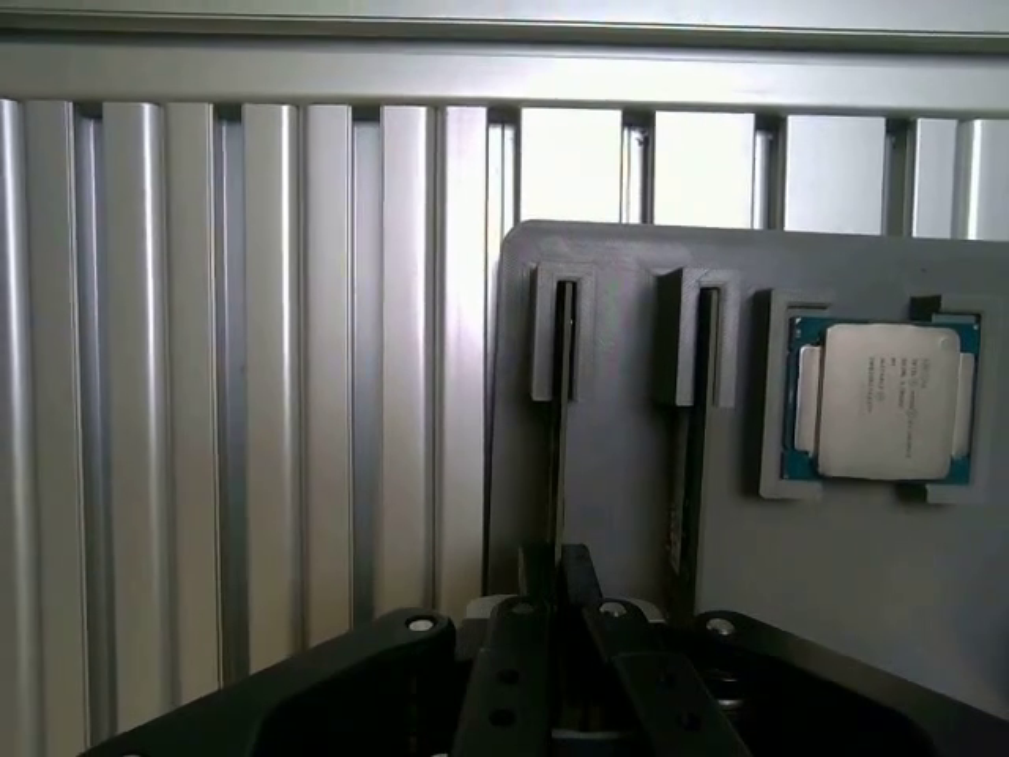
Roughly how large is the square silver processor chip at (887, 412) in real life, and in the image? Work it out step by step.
Actual size ≈ 4.1 cm
Endpoints: (883, 478), (893, 325)
Apparent size = sqrt((893 - 883)^2 + (478 - 325)^2) = 153 px
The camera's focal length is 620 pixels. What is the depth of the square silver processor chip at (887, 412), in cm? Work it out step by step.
Distance = focal length * actual size / apparent size = 620 * 4.1 / 153 = 16.6 cm
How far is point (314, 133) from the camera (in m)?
0.180
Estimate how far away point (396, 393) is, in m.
0.184
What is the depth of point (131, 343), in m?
0.182
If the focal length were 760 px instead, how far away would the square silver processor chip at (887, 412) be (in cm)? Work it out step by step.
Distance = focal length * actual size / apparent size = 760 * 4.1 / 153 = 20.4 cm
